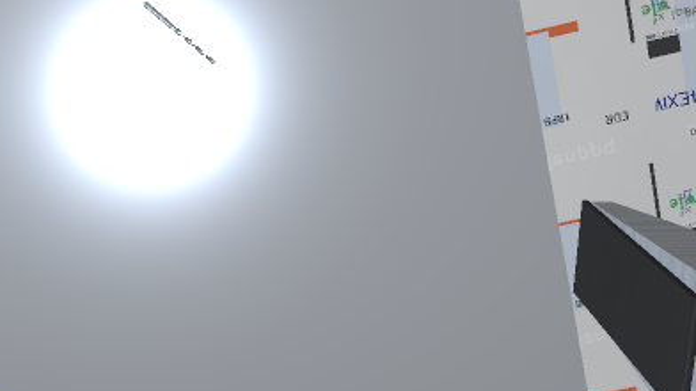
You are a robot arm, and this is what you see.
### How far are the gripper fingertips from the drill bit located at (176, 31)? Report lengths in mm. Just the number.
304

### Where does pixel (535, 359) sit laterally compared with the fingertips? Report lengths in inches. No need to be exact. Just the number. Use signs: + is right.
6

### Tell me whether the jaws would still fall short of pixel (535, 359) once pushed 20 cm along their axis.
Yes.

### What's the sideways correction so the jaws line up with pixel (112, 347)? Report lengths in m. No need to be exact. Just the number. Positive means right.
-0.09

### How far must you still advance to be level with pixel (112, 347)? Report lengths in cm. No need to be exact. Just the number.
30

